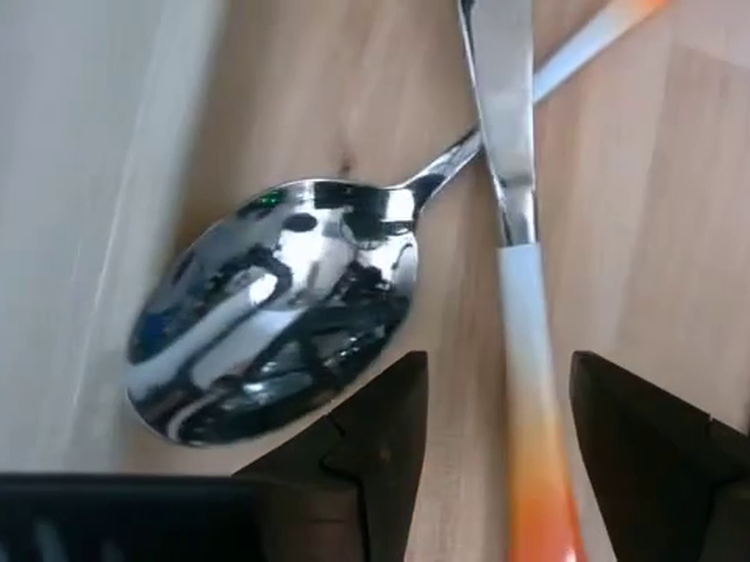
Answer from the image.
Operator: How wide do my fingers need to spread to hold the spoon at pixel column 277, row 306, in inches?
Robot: 1.7 inches.
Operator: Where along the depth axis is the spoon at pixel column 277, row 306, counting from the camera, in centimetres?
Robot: 10.2 centimetres.
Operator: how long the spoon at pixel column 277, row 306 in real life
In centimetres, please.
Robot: 7.2 centimetres.
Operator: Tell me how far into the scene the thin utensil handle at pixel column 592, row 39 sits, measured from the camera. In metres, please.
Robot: 0.125 metres.
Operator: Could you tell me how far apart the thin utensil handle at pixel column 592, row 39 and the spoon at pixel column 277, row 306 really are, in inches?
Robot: 3.9 inches.
